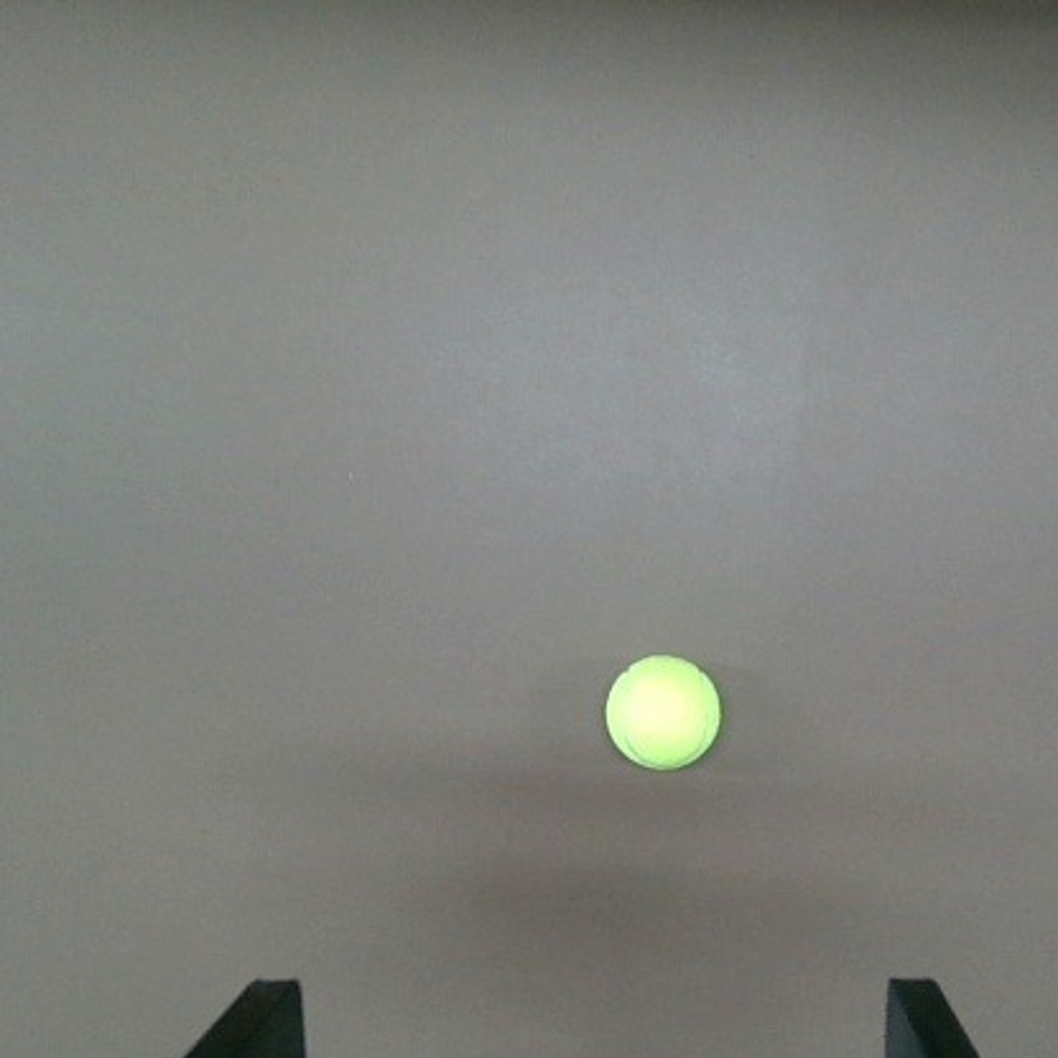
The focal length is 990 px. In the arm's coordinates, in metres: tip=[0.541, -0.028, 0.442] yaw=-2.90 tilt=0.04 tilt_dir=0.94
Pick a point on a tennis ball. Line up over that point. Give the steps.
Tennis ball: at (661, 702)
Where the gripper would land: (666, 642)
Gap right in the image ≈ -0.003 m
Gap up in the image ≈ -0.027 m
Image right, in the arm's axes = (cos(yaw), sin(yaw)) = (cos(-2.90), sin(-2.90)) = (-0.971, -0.239)
Image up, in the arm's axes = (-sin(yaw), cos(yaw)) = (0.239, -0.971)
Move = gap right × image right + gap up × image up = -0.003 × (-0.971, -0.239) + (-0.027) × (0.239, -0.971) = (-0.004, 0.027) m
Goal = tip + move = (0.541, -0.028) + (-0.004, 0.027) = (0.537, -0.001) m
Length of the move = √((-0.004)² + 0.027²) = 0.027 m
Lined up already (within 0.02 m)? 0.027 ≥ 0.02, so no
